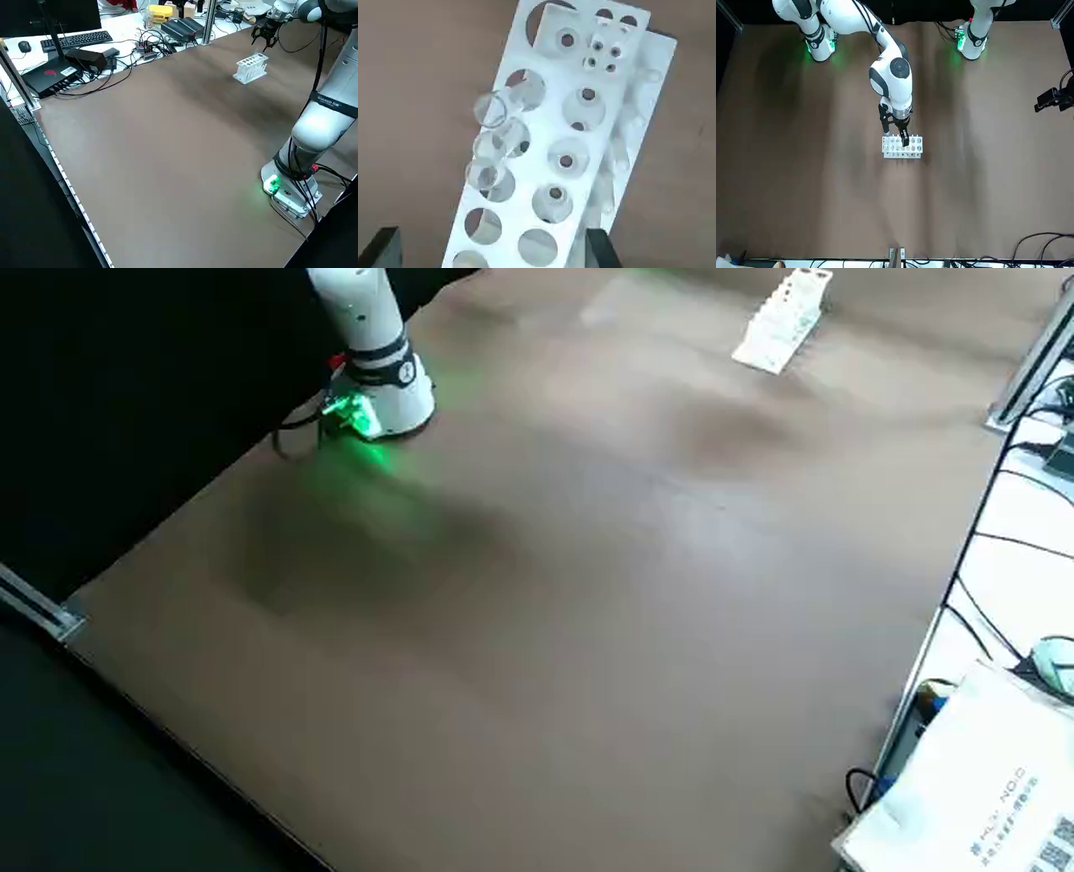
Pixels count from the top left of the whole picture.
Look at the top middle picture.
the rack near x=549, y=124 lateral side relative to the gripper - Right.
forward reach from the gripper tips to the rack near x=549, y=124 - 6.6 centimeters.
